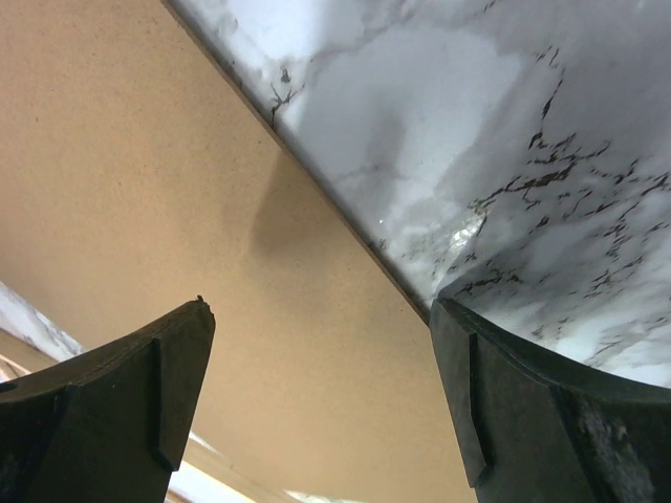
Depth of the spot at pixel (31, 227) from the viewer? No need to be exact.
233 mm
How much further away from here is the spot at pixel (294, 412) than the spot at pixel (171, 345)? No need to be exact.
142 mm
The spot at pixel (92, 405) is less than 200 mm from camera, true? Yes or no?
yes
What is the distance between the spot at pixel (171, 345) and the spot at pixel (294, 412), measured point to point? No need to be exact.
161 mm
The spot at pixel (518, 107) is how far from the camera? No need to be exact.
97 mm
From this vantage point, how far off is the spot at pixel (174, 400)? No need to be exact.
115 mm
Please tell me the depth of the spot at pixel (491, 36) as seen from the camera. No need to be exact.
89 mm
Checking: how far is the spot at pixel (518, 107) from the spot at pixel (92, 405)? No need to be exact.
111 mm
